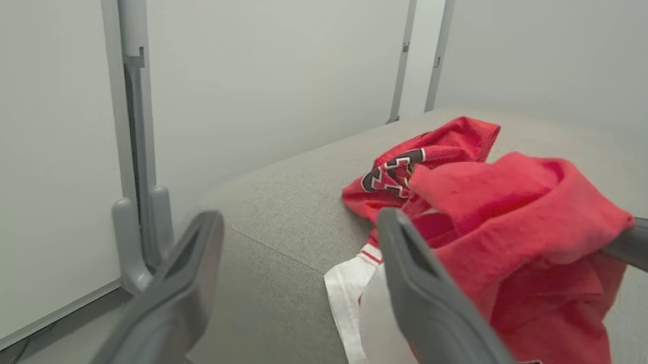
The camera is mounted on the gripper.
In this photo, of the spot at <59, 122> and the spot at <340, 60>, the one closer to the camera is the spot at <59, 122>.
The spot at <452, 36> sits 137cm from the camera.
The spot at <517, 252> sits 15cm from the camera.
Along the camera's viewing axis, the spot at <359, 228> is 46cm out.
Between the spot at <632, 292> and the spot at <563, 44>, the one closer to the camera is the spot at <632, 292>.
